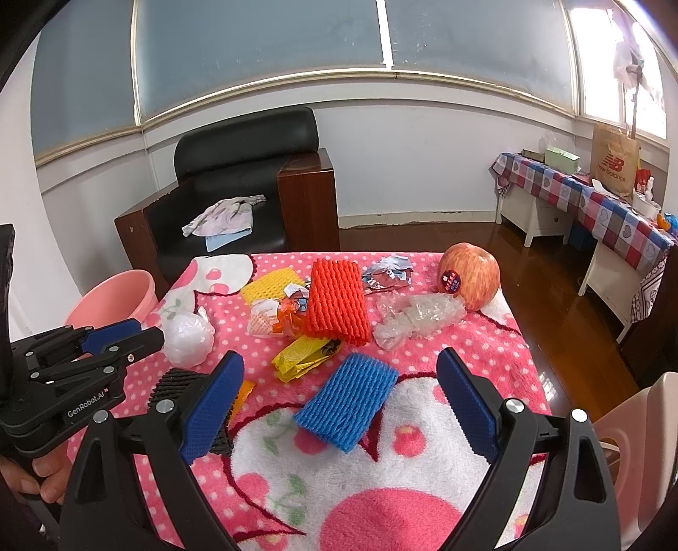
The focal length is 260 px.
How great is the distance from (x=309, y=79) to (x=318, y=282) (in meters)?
1.35

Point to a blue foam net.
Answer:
(347,407)

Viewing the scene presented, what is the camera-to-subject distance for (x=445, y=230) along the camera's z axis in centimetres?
160.1

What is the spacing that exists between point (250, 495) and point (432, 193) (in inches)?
68.58

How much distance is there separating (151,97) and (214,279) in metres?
1.67

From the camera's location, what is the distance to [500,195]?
1.53 meters

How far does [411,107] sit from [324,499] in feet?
5.45

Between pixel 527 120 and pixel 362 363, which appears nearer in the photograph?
pixel 362 363

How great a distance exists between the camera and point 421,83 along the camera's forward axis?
1.12 m

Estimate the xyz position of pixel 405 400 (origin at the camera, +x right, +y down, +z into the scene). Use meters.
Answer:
(0.058, 0.108, 0.212)

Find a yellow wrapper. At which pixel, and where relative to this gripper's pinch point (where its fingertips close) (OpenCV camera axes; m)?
[304, 351], offset (-0.036, 0.033, 0.115)

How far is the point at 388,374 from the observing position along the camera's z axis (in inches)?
8.72

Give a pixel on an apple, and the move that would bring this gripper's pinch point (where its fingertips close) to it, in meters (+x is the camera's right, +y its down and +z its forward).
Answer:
(468, 275), offset (0.140, -0.041, 0.136)

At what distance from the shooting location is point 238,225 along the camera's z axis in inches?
35.72

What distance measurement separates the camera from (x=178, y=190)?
99.6 cm

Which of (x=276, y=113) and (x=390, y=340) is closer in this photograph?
(x=390, y=340)

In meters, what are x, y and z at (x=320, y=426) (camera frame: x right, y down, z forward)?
(-0.016, 0.117, 0.184)

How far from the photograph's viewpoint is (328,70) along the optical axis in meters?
1.08

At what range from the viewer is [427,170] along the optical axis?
1.48m

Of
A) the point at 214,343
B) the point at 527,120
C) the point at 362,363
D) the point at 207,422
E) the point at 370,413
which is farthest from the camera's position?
the point at 527,120

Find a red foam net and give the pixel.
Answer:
(335,304)
